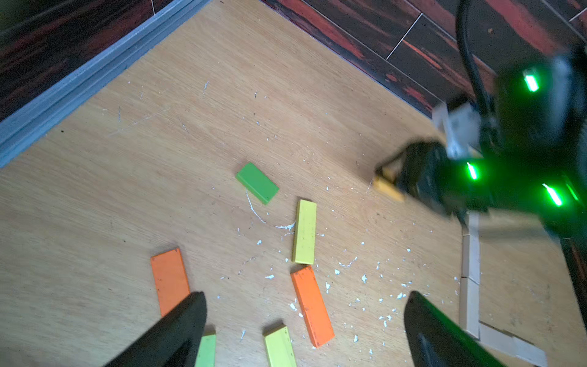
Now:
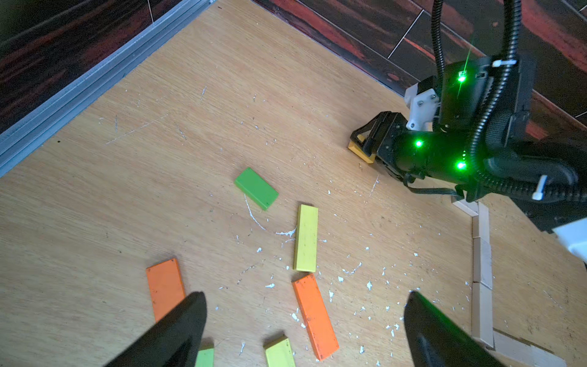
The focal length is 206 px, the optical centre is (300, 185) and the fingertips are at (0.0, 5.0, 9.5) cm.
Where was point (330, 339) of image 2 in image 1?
[327, 328]
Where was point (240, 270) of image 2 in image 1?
[241, 261]
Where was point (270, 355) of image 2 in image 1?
[270, 342]
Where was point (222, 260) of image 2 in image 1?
[223, 251]
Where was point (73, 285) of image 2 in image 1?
[79, 272]
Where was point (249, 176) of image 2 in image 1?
[250, 171]
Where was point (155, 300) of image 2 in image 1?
[159, 288]
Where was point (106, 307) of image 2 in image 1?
[111, 294]
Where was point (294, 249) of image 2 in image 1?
[293, 242]
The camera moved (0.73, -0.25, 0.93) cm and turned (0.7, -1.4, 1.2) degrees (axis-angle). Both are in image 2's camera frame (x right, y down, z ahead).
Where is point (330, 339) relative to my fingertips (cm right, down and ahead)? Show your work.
Same point in image 1: (327, 328)
Lens distortion: small
Corrected for the turn = (327, 328) rotated by (-0.7, 1.4, -1.2) degrees = (335, 332)
Disparity in y = 332 - 339 = -7 px, too small to triangulate
Depth by eye ≈ 25.7 cm
Right of the camera ≈ 3.8 cm
Down from the camera ≈ 18.0 cm
From the fingertips = (right, down, depth) - fingertips = (3.8, 18.0, 25.7) - (0.0, 5.0, 9.5) = (3.8, 13.0, 16.2) cm
Between the fingers? no
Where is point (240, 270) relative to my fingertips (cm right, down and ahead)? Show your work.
Same point in image 1: (241, 261)
Lens distortion: small
Corrected for the turn = (241, 261) rotated by (-0.7, 1.4, -1.2) degrees = (248, 265)
Disparity in x = 248 - 240 = 8 px, too small to triangulate
Depth by eye ≈ 26.3 cm
Right of the camera ≈ -7.7 cm
Down from the camera ≈ 10.1 cm
From the fingertips = (right, down, depth) - fingertips = (-7.7, 10.1, 26.3) - (0.0, 5.0, 9.5) = (-7.7, 5.1, 16.8) cm
Between the fingers? no
